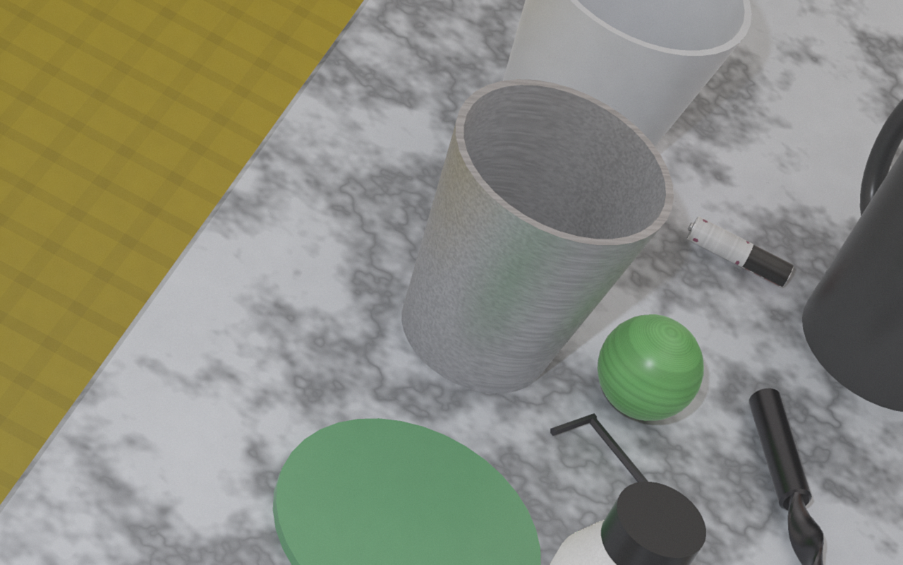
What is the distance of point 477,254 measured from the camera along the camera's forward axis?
958 millimetres

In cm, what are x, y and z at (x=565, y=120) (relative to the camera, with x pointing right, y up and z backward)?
(4.2, 6.0, -100.3)

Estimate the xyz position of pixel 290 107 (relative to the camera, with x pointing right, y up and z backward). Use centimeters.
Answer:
(-6.4, 6.9, -108.4)

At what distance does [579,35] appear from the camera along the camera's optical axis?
1047mm

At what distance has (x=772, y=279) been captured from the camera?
1108mm

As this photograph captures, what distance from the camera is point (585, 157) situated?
3.307ft

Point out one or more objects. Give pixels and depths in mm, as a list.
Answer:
- hex key (605, 438): 1011 mm
- ball (650, 367): 1000 mm

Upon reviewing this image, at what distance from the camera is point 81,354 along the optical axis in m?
2.117

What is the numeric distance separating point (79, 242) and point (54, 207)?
40 mm

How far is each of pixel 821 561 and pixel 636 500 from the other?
0.567 ft

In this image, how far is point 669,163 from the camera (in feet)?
3.756

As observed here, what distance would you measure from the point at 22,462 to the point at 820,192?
991 millimetres

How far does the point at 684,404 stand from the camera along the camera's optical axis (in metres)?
1.011

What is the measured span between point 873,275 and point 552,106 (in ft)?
0.499

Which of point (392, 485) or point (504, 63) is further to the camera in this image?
point (504, 63)

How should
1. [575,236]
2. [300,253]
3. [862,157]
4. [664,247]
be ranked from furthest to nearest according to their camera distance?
[862,157] > [664,247] > [300,253] > [575,236]

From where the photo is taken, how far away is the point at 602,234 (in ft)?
3.312

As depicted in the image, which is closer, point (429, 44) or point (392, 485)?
point (392, 485)
